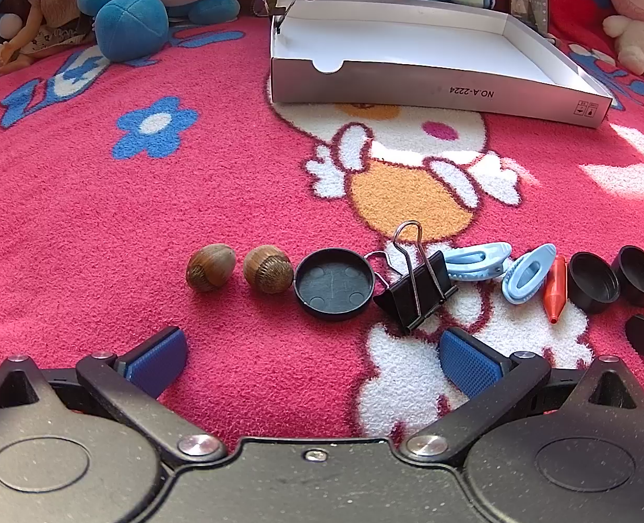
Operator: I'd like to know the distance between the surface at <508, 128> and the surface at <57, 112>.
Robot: Approx. 38.0 cm
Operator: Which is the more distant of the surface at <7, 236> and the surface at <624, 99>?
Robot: The surface at <624, 99>
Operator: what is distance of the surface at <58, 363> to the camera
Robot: Approx. 13.6 cm
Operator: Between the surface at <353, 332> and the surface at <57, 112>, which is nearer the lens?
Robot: The surface at <353, 332>
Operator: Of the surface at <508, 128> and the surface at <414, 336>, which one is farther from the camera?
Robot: The surface at <508, 128>
